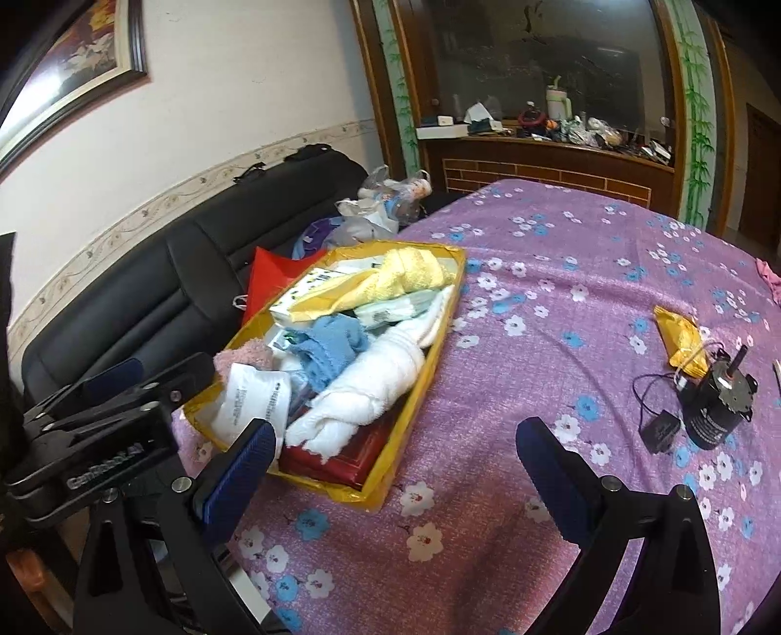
[request] Compare the pink plush seen at [253, 353] with the blue cloth seen at [326, 347]: which one is closer to the camera?
[reply] The blue cloth.
[request] What is the Euclidean distance between the pink plush seen at [253, 353] and the blue cloth seen at [326, 347] in centimeters?
[reply] ~10.6 cm.
[request] Determine whether the twisted white towel seen at [380, 373] is narrower than 2 cm.
[reply] No.
